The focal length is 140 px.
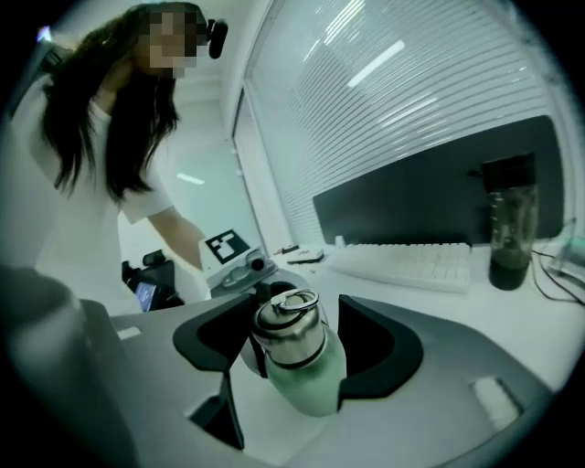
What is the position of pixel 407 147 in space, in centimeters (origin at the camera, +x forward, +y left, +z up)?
(27.0, -30.2, 21.3)

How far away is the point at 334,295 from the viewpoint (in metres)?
0.286

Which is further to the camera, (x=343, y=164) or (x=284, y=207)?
(x=284, y=207)

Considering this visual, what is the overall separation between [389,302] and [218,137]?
93.91 inches

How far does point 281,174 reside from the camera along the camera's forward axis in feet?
2.780

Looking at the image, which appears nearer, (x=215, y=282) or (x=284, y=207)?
(x=215, y=282)

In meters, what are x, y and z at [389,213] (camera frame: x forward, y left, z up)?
(0.347, -0.279, 0.042)

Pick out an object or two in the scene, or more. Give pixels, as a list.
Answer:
- lid (285, 330)

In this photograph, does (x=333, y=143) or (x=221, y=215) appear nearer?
(x=333, y=143)

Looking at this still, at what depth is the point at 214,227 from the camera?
5.320ft

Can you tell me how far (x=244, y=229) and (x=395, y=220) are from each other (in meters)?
1.688

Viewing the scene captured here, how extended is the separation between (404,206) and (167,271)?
6.742ft

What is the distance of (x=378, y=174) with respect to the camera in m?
0.339

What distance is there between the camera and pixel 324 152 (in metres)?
0.515

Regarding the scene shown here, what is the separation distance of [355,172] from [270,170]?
26.83 inches

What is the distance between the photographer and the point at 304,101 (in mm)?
491

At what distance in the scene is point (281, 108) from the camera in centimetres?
63.6

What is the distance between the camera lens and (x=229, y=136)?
1646mm
